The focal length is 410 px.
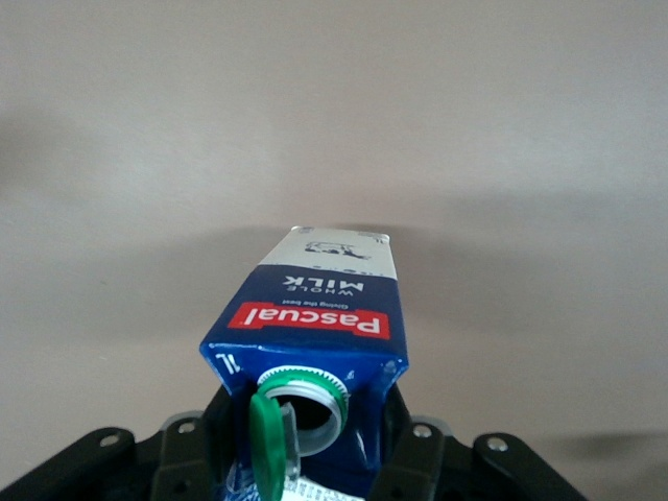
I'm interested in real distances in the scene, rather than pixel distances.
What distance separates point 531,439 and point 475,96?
0.375 metres

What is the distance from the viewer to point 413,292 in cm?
41.6

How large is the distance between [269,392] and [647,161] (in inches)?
17.83

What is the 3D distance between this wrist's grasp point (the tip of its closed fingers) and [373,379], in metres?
0.048

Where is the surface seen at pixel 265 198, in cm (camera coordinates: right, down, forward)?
(-7.0, -5.5, 39.6)

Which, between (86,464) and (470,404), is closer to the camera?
(86,464)

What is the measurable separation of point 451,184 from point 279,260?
0.251 meters

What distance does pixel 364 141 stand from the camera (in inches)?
15.35

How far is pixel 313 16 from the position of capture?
1.214 ft

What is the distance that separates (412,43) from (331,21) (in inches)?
3.08

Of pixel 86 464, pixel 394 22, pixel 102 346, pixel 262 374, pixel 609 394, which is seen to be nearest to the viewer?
pixel 86 464

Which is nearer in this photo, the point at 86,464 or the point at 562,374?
the point at 86,464

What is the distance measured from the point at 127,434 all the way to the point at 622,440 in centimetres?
53.7

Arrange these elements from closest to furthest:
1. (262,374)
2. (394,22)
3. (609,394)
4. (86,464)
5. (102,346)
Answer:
(86,464)
(262,374)
(394,22)
(102,346)
(609,394)

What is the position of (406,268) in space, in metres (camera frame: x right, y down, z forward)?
(0.070, 0.014, 0.412)

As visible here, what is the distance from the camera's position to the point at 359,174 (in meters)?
0.395

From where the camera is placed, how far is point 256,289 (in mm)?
167

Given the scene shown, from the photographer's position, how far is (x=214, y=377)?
42.4 cm

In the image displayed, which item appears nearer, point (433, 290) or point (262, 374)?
point (262, 374)

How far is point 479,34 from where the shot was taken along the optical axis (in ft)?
1.237

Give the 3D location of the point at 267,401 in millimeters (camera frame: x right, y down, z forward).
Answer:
(-21, 44, 121)

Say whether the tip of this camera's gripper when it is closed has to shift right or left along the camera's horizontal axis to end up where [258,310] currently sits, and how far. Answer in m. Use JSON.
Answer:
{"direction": "left", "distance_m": 0.019}

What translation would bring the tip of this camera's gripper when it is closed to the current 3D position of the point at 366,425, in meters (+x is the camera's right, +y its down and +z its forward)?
(0.020, -0.007, -0.033)

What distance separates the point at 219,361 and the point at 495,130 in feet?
1.183

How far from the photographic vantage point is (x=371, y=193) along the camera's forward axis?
0.398 metres

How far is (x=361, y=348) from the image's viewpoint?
0.128 meters

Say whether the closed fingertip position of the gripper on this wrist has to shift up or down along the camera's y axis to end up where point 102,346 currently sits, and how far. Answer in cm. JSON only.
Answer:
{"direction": "down", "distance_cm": 3.2}
